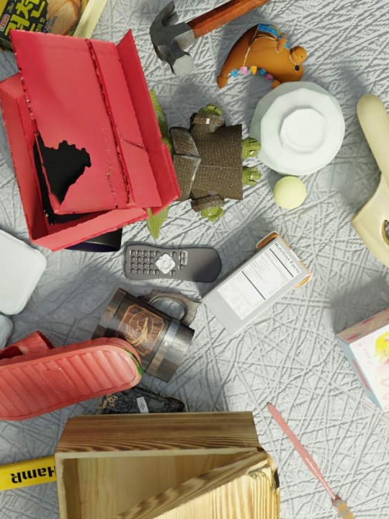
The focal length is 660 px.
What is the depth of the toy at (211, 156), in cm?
80.2
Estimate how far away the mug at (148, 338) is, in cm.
82.0
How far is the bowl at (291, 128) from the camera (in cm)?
79.3
